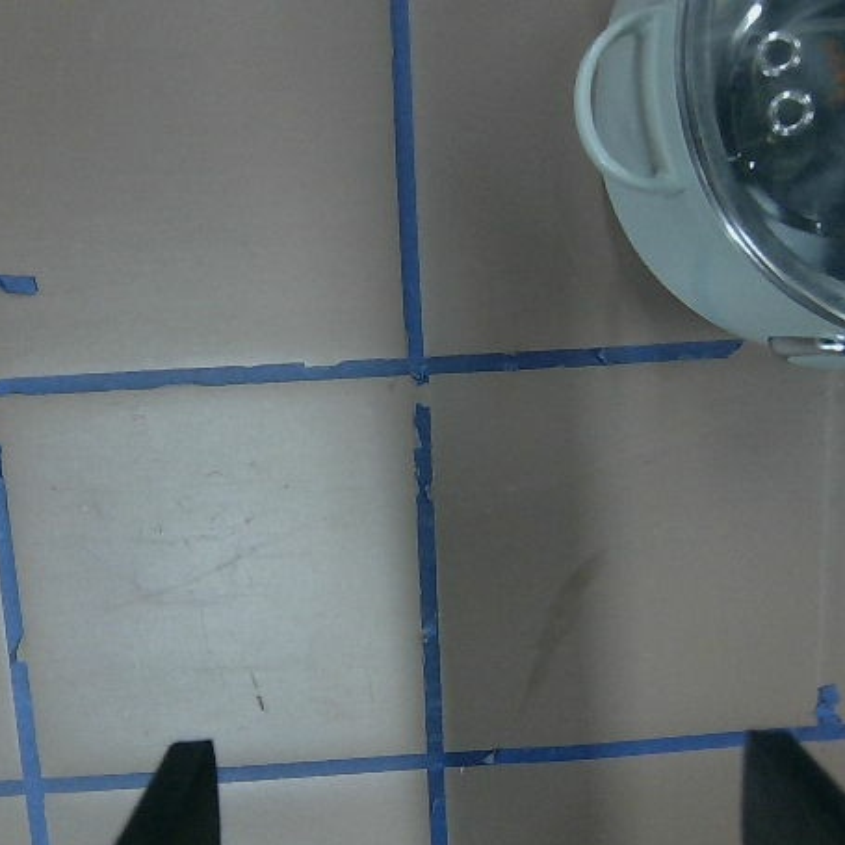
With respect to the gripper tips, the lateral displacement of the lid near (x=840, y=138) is 200 mm right.
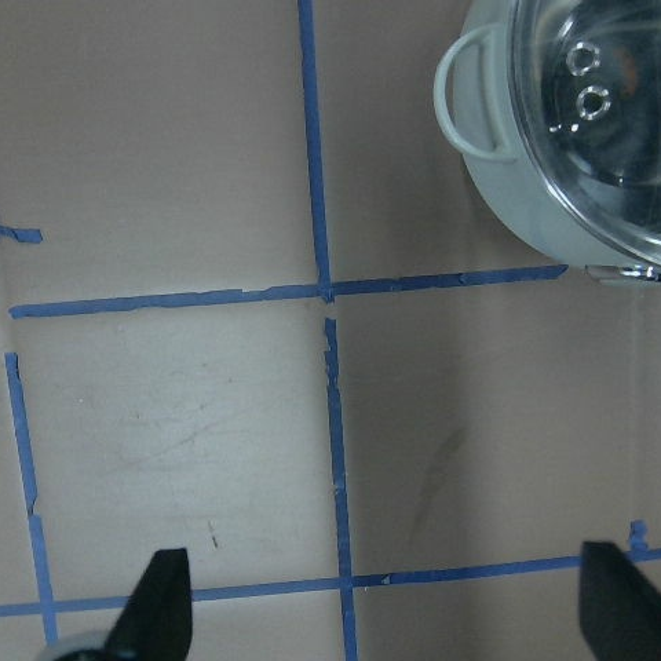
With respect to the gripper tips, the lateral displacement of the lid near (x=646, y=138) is 198 mm right.
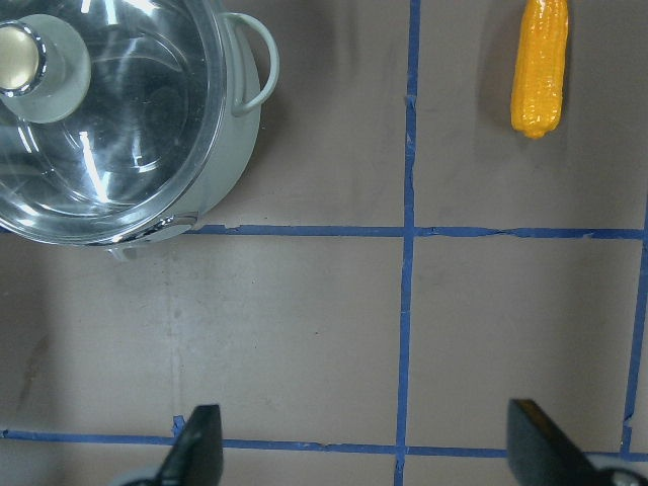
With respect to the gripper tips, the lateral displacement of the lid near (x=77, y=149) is 220 mm left.
